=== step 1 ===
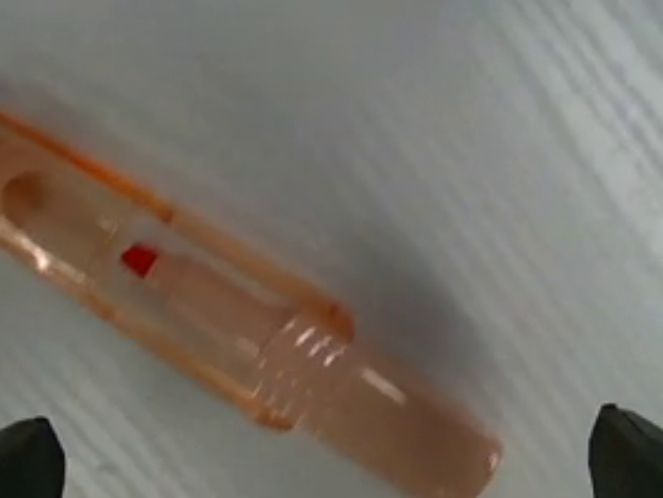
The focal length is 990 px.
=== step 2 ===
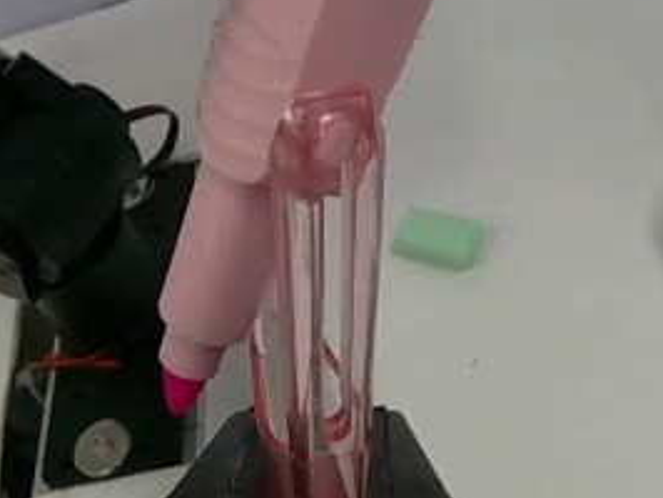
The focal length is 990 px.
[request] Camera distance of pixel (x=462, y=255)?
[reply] About 18.2 in
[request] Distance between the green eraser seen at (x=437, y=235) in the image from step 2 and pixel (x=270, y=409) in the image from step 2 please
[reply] About 14.2 in
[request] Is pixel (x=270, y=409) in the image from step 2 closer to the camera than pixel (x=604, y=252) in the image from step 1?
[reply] Yes
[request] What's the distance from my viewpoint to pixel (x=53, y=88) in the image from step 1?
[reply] About 7.2 in
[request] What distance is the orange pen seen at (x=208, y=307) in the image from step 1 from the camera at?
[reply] About 7.1 in
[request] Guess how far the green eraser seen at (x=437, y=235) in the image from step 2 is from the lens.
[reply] About 18.6 in
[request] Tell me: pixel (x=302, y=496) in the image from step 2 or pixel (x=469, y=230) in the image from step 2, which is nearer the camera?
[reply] Pixel (x=302, y=496) in the image from step 2
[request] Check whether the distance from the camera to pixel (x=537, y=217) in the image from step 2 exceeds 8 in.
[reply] Yes
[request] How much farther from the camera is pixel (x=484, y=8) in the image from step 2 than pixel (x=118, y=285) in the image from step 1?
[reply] 16.0 in
